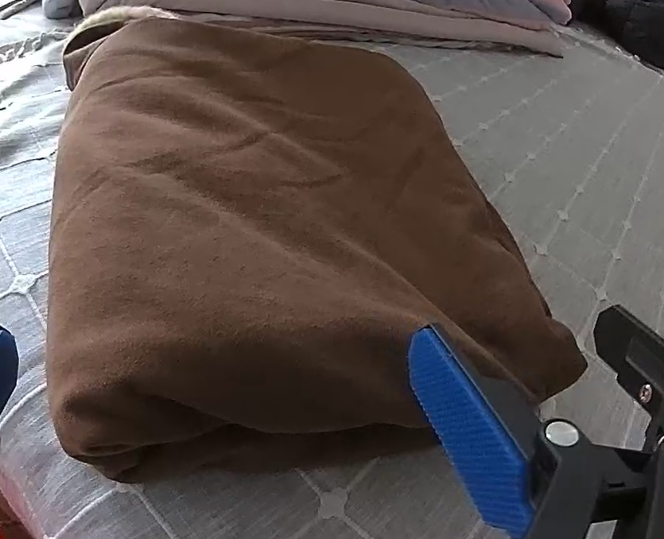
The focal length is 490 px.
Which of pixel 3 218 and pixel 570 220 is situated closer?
pixel 3 218

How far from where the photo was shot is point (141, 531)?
0.197m

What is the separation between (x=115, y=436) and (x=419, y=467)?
159 mm

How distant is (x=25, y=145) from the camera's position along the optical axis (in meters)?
0.363

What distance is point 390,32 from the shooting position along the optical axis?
682 millimetres

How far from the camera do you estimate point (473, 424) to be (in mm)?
97

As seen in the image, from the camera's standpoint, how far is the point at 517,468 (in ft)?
0.262

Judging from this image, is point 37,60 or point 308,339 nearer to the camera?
point 308,339

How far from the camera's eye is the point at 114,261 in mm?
194

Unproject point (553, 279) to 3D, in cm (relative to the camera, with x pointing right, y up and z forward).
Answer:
(19.1, -1.5, 39.0)

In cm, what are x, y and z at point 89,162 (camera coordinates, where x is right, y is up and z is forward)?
(-12.9, 5.6, 23.5)

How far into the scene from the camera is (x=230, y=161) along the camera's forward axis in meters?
0.262

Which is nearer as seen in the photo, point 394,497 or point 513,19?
point 394,497

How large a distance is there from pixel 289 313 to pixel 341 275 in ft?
0.143

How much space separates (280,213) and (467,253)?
0.109 metres

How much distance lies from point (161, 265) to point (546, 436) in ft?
0.530

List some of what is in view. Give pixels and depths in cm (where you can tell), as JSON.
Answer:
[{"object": "large brown garment", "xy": [262, 230], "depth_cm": 23.1}, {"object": "black jacket", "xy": [636, 8]}, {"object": "grey patterned bed", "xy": [572, 183], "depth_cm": 50.7}]

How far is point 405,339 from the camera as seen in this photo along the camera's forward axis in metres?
0.208
